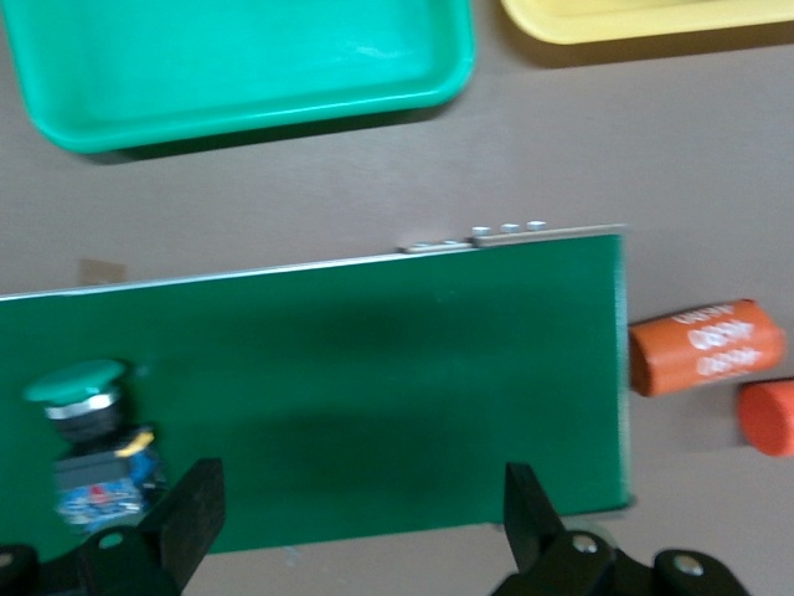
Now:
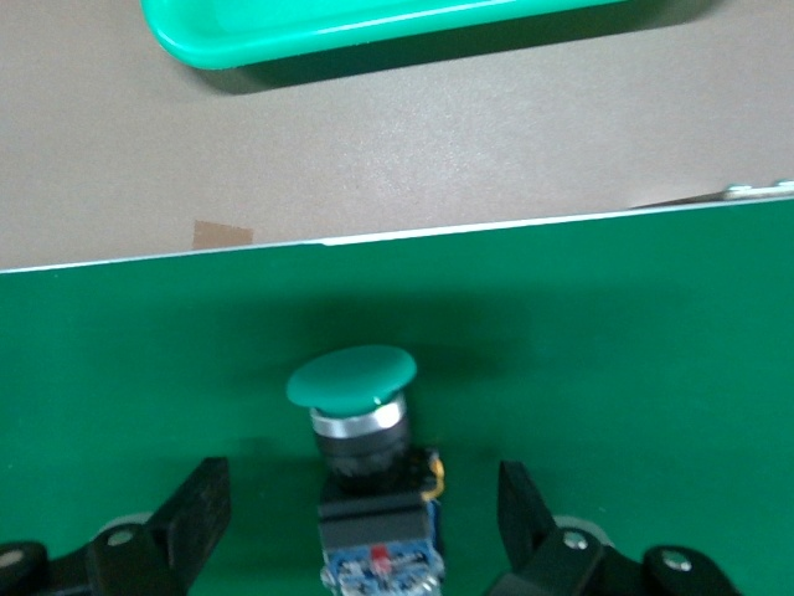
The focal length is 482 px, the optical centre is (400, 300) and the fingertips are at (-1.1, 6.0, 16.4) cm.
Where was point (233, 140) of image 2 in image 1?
[107, 200]
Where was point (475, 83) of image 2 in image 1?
[288, 160]
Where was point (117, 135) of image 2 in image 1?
[14, 195]
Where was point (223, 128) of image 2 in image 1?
[99, 190]
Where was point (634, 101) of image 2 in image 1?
[397, 173]
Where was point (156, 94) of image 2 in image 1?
[46, 165]
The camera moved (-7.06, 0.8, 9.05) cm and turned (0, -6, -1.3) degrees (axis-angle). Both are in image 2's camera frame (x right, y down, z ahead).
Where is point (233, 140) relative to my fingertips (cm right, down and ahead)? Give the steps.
Same point in image 1: (107, 200)
Lens distortion: small
Without the rotation = (107, 200) rotated by (0, 6, 1.3) degrees = (174, 200)
Shift in y = 200 - 140 = 60 px
Pixels from centre = 200 - 300 = -100 px
Depth = (focal length * move down - pixels from centre * move ahead) / shift = (482 * 0.8 - (-100) * 9.05) / 60 = (385.6 - (-905)) / 60 = 1290.6 / 60 = 21.5 cm
Right of the camera = (x - centre x) * depth / focal length = (233 - 400) * 21.5 / 482 = -7.4 cm
Down from the camera = (y - centre y) * depth / focal length = (140 - 300) * 21.5 / 482 = -7.1 cm
Offset = (right, down, depth) - fingertips = (-7.4, -7.1, 21.5) - (-1.1, 6.0, 16.4) = (-6.3, -13.1, 5.1) cm
If I closed now, would that point be between the fingertips? no
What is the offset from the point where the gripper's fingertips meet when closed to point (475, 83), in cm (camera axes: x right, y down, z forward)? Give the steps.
Same point in image 1: (288, 160)
Lens distortion: small
Without the rotation = (288, 160) rotated by (0, 6, 1.3) degrees = (343, 161)
Shift in x = 343 - 475 = -132 px
Pixels from centre = 343 - 400 = -57 px
Depth = (focal length * move right - pixels from centre * move ahead) / shift = (482 * (-7.06) - (-57) * 9.05) / (-132) = (-3402.92 - (-515.85)) / (-132) = -2887.07 / (-132) = 21.9 cm
Right of the camera = (x - centre x) * depth / focal length = (475 - 400) * 21.9 / 482 = 3.4 cm
Down from the camera = (y - centre y) * depth / focal length = (83 - 300) * 21.9 / 482 = -9.9 cm
Offset = (right, down, depth) - fingertips = (3.4, -9.9, 21.9) - (-1.1, 6.0, 16.4) = (4.5, -15.9, 5.5) cm
If I closed now, would that point be between the fingertips? no
